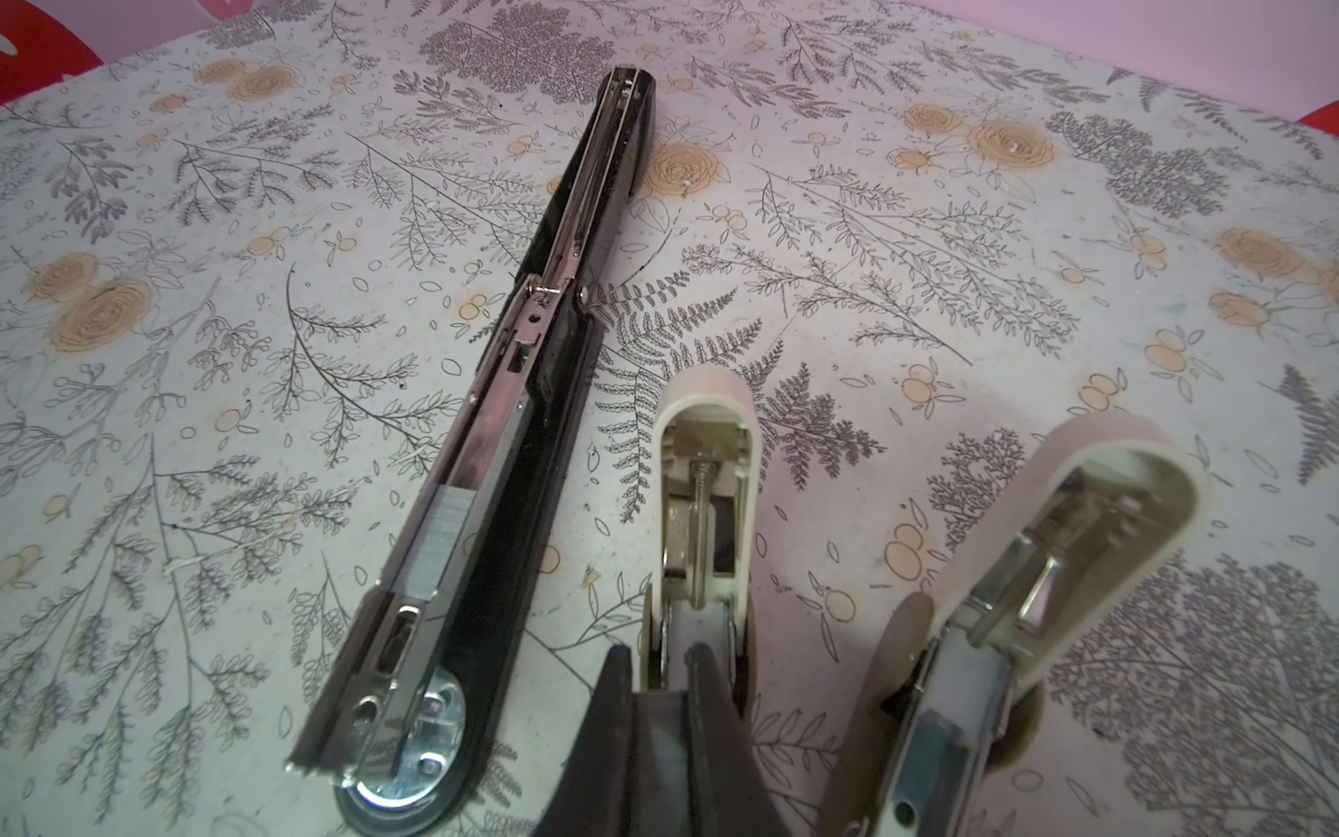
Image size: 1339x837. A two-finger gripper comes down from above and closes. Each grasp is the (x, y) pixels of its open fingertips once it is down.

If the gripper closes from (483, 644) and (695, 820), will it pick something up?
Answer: No

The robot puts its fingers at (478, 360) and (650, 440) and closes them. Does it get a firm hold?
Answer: No

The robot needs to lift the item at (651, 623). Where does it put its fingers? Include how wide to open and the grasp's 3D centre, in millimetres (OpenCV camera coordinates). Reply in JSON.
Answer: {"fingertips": [[603, 527], [801, 554]], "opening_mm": 45, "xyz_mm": [9, 28, 106]}

